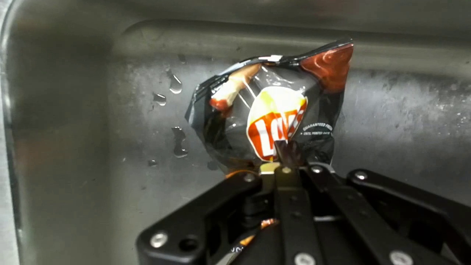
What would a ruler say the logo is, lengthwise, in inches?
1.8 inches
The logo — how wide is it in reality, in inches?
1.2 inches
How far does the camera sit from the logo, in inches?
6.4 inches
